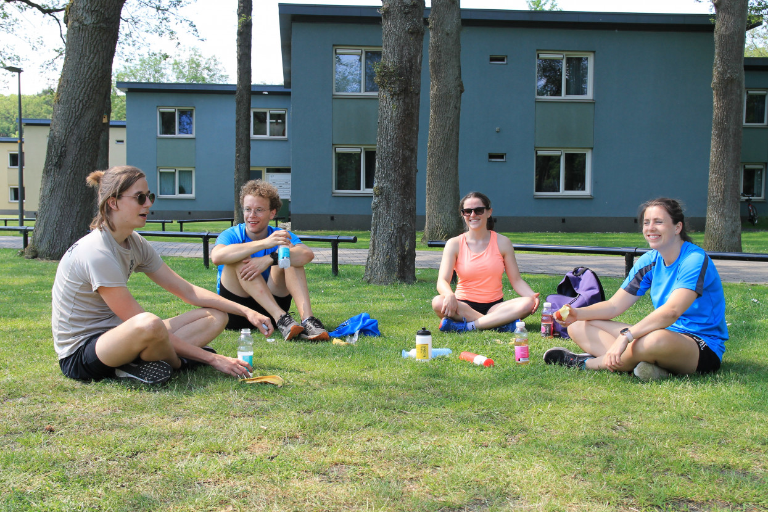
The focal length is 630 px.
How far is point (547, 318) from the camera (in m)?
5.715
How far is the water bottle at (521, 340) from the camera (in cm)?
462.9
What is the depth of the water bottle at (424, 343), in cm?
466.8
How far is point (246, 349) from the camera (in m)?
4.395
